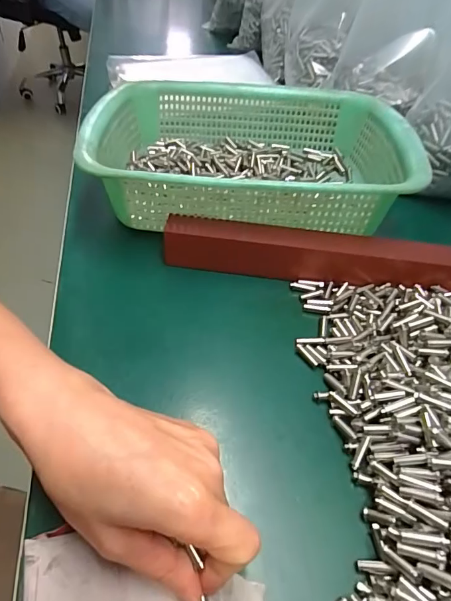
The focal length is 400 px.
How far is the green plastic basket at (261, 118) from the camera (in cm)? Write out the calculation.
Endpoints: (73, 153), (429, 162)
True size ≈ 36.3 cm
Apparent size = √((429 − 73)² + (162 − 153)²) = 356 px
Depth = focal length × true size / apparent size = 400 × 36.3 / 356 = 40.8 cm
